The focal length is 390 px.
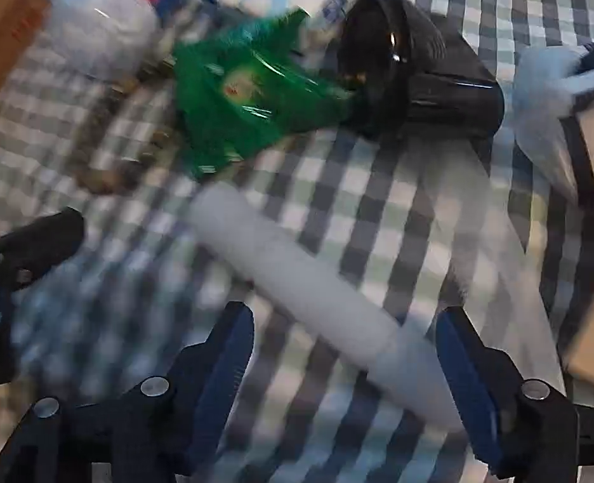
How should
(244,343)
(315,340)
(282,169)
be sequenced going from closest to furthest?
(244,343), (315,340), (282,169)

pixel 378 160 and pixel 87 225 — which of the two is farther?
pixel 87 225

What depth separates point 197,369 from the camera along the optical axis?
3.39 inches

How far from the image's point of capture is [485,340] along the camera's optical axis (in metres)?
0.12

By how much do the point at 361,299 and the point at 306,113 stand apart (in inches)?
2.97

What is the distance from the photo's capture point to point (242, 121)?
0.15 m

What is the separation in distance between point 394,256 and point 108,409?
0.338 ft

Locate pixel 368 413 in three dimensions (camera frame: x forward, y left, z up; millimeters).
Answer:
(123, -23, -59)

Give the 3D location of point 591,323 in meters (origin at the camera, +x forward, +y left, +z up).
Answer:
(0.097, -0.092, -0.029)

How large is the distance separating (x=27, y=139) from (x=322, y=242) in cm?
19.6

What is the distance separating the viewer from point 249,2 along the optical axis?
167 mm

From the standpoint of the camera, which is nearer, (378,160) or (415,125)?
(415,125)

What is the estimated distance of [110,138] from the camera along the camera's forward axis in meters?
0.18

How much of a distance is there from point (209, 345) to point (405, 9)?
12.3 centimetres

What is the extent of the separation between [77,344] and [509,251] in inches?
7.00

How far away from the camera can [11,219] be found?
178mm

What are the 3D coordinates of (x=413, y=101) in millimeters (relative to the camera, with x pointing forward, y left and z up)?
(119, -38, 46)

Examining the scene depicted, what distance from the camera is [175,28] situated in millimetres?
196

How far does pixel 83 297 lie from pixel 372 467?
5.26 inches

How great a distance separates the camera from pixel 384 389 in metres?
0.12

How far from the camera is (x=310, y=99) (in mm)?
147

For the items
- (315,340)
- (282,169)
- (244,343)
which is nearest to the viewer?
(244,343)
